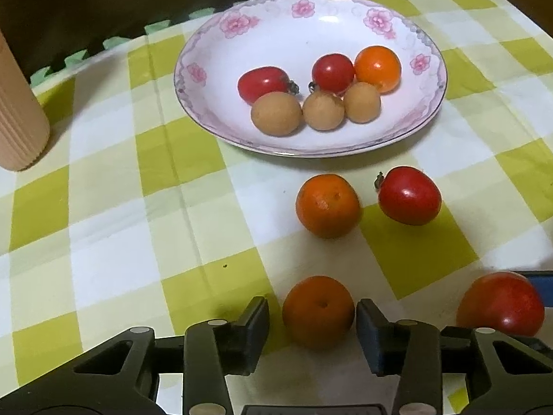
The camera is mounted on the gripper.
Prompt: Is the white floral plate at pixel 287,30 closer to the camera than the orange fruit at pixel 319,310? Answer closer if so, farther if not. Format: JSON
Response: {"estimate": "farther"}

Prompt: Is the orange fruit at pixel 319,310 narrow enough for the jaws at an opening of 61 millimeters? Format: JSON
Response: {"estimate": true}

Prompt: With the yellow-green checked cloth at pixel 142,219 as the goal, is the required motion of the orange fruit at pixel 319,310 to the left or to the right in the image? Format: JSON
Response: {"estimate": "left"}

Prompt: How do I get the yellow-green checked cloth at pixel 142,219 to the location of the white floral plate at pixel 287,30? Answer in camera directions: left/right, up/down, forward/back. (in mm) Count left and down and forward as positive. Format: JSON
Response: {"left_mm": -78, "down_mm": -154, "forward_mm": 68}

Prompt: Using the yellow-green checked cloth at pixel 142,219 as the anchor, which vertical direction in the image is the orange fruit at pixel 319,310? Answer up or down. Format: JSON
Response: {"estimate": "down"}

